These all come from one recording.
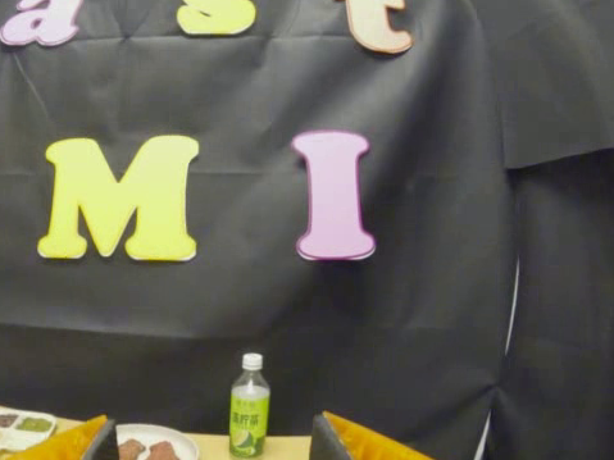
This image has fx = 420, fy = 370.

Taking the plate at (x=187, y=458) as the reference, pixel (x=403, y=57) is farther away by 37.8 cm.
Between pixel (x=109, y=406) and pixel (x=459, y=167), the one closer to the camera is pixel (x=109, y=406).
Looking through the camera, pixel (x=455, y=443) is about 87.5 cm away.
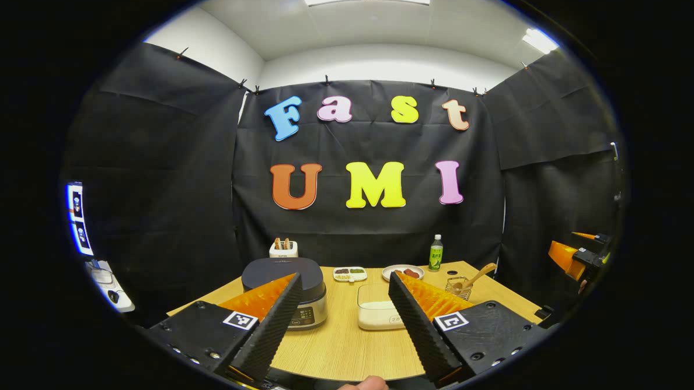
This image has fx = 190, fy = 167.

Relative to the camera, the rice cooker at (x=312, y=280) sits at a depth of 42.3 cm.
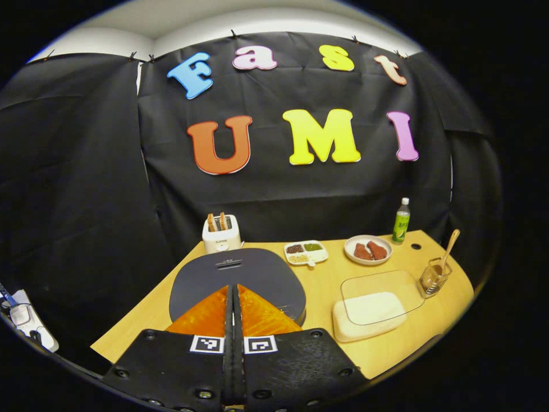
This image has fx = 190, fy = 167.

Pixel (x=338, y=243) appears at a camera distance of 76.6 cm.
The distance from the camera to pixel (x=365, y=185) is 83.9 cm.
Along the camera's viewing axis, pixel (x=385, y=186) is 83.3 cm out.
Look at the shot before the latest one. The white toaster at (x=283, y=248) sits 79.6 cm from the camera.
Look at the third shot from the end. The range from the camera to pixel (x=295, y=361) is 84.1 cm.
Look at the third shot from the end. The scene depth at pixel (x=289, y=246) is 85.6 cm.
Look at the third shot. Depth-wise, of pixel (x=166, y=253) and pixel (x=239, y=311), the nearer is pixel (x=239, y=311).
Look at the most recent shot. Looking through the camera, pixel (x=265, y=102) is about 76.3 cm away.
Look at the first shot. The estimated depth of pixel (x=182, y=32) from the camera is 87.1 cm.
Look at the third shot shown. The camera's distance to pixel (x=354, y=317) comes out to 33.2 cm.
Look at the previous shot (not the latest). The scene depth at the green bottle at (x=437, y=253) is 79.5 cm.
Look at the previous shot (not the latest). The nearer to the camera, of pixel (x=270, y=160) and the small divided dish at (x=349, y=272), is the small divided dish at (x=349, y=272).
